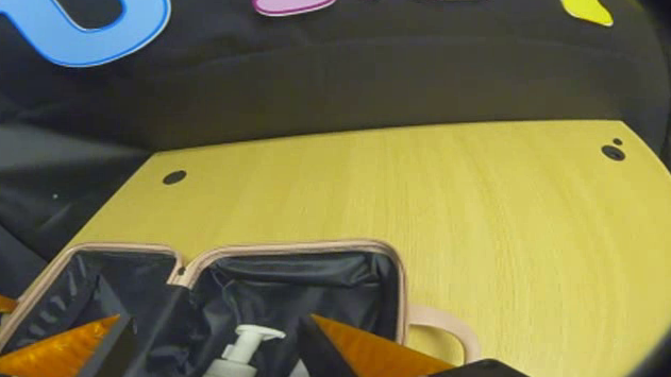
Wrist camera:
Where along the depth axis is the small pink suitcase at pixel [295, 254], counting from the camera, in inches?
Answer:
13.8 in
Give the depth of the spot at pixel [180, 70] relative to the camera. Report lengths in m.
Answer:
0.501 m
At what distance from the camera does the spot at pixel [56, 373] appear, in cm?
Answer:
5.4 cm
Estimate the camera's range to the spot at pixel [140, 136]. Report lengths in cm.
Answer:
58.5 cm
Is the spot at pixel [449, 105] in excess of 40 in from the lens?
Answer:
No
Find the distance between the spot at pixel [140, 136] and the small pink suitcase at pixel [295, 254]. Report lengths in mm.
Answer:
478 mm
